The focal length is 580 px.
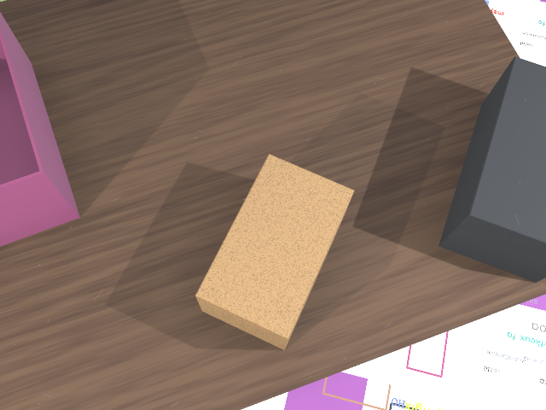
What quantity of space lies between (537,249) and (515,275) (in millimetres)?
60

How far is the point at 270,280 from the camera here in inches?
15.84

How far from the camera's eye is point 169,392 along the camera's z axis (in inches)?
16.82

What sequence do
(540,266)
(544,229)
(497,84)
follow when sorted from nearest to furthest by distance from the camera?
(544,229)
(540,266)
(497,84)

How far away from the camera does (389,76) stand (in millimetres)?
535

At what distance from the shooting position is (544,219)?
0.406 meters

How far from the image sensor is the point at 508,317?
457 mm

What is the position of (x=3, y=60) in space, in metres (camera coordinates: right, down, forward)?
(-0.238, -0.128, 0.510)

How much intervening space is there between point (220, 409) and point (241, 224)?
137 millimetres

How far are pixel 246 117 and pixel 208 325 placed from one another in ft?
0.612

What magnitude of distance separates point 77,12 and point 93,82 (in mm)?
82

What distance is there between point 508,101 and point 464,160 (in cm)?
7.7

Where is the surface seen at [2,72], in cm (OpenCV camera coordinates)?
(-24.4, -12.0, 52.2)

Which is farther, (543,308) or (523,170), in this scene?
(543,308)

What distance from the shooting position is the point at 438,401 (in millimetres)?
433

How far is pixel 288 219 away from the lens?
0.419 m

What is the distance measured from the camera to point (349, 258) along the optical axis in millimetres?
469

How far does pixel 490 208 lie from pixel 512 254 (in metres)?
0.051

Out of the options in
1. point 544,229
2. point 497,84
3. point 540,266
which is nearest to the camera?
point 544,229

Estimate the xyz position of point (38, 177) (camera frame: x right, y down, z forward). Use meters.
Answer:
(-0.161, -0.019, 0.397)

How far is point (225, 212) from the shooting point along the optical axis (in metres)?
0.481

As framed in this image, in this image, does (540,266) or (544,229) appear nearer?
(544,229)
